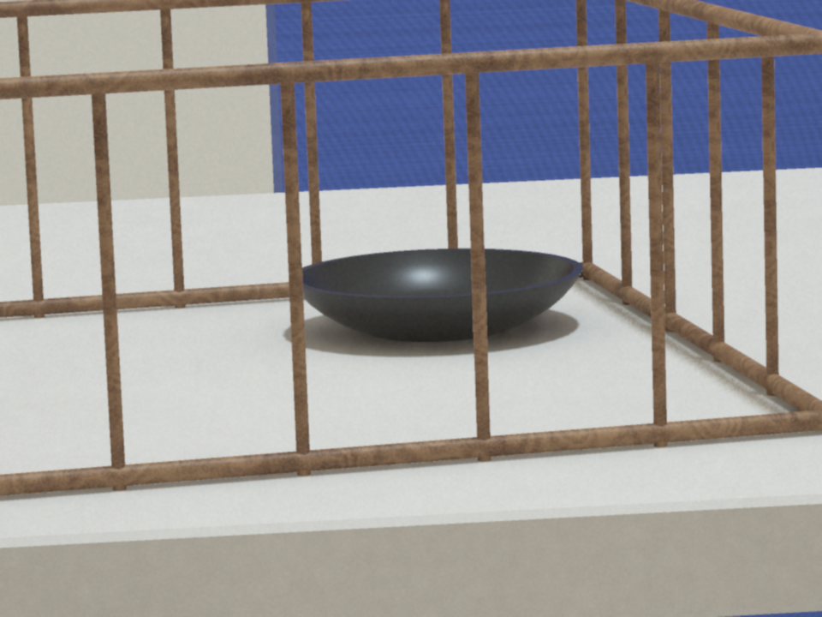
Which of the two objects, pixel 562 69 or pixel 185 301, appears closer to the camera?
pixel 185 301

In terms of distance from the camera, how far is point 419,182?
1918 millimetres

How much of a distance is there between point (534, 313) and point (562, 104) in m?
0.951

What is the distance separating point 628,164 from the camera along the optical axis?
102.4 cm

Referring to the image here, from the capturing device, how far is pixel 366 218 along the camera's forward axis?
49.11 inches

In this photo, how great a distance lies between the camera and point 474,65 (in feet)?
2.596

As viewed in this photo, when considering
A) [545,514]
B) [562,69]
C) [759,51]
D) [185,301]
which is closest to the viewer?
[545,514]

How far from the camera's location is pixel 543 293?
966mm

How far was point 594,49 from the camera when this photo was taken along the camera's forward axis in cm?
79.7

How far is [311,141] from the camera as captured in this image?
1.056 m

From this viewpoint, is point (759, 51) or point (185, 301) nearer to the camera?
point (759, 51)

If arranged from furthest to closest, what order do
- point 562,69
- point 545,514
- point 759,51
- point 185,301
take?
point 562,69 → point 185,301 → point 759,51 → point 545,514

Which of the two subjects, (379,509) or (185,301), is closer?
(379,509)

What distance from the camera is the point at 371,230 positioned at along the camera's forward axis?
1215 millimetres

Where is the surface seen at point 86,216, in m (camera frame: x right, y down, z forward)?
(-0.136, -0.038, 1.283)

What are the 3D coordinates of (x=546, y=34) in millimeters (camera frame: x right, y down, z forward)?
(84, -170, 1908)

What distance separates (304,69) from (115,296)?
0.075m

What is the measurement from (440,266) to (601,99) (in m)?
0.894

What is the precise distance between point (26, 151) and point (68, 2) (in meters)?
0.052

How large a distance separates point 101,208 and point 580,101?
32.7 cm

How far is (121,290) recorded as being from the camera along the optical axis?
43.24 inches

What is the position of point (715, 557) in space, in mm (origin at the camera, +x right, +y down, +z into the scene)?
(75, 62, 761)

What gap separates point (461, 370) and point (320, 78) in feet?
0.561
